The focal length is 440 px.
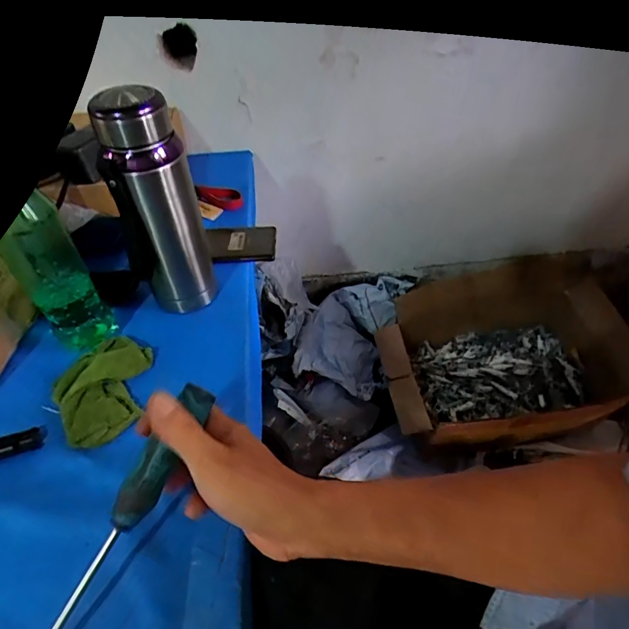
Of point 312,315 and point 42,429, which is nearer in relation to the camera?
point 42,429

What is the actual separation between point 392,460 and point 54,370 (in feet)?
2.585

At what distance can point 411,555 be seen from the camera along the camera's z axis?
0.289 metres

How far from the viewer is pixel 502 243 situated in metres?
1.166

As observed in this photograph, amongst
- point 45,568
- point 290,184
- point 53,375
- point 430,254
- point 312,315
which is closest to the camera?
point 45,568

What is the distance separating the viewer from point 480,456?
107.6 centimetres

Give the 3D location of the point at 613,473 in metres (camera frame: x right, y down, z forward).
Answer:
(0.194, 0.103, 0.285)

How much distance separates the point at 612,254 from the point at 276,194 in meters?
0.882

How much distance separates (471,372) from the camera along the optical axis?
106.1cm

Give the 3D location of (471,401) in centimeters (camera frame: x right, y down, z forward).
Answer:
(36.2, 20.0, 101.2)

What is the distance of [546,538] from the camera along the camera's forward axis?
0.274m

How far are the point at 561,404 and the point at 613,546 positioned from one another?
835 millimetres

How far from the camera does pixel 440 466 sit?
1109 millimetres

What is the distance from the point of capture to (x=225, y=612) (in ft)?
1.058

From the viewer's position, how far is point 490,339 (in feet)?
3.730

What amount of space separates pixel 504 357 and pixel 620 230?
1.385 ft

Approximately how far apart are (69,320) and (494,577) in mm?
446

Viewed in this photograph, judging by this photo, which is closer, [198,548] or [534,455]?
[198,548]

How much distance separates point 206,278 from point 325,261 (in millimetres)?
578

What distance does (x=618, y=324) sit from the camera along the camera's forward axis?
1.121m

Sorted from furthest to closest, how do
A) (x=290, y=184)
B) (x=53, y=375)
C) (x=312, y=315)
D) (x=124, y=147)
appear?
1. (x=312, y=315)
2. (x=290, y=184)
3. (x=53, y=375)
4. (x=124, y=147)

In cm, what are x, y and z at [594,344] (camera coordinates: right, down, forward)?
(73.9, 7.9, 116.1)

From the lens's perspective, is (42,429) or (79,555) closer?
(79,555)
